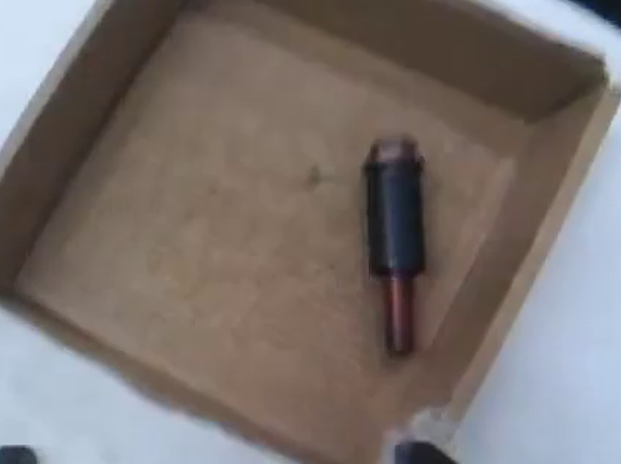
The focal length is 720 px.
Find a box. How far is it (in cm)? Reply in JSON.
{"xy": [165, 209], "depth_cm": 25.9}
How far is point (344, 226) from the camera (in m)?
0.26
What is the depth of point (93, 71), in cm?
24.4
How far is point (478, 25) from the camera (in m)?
0.24
